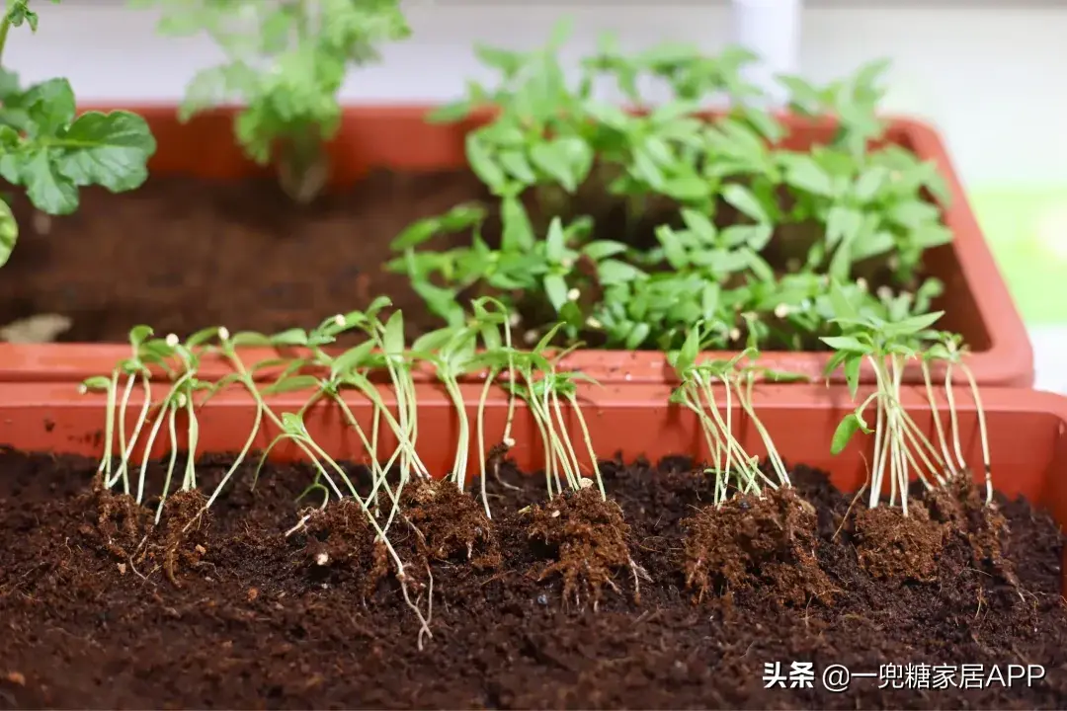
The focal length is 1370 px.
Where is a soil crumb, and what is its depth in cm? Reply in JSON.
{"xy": [757, 548], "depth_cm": 45.6}
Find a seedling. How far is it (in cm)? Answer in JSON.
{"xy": [888, 400], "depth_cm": 48.1}
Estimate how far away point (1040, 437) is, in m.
0.491
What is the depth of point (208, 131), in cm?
65.1
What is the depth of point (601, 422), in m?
0.496
